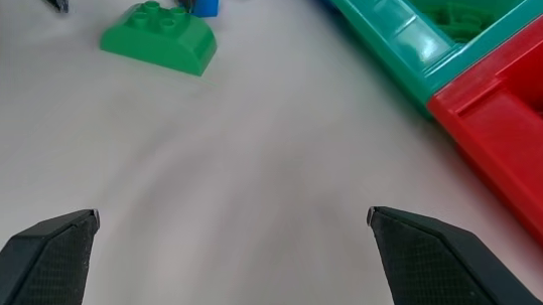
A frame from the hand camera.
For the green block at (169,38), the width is 3.1cm.
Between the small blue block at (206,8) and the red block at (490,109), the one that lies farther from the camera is the small blue block.
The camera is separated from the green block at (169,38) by 21.4cm.
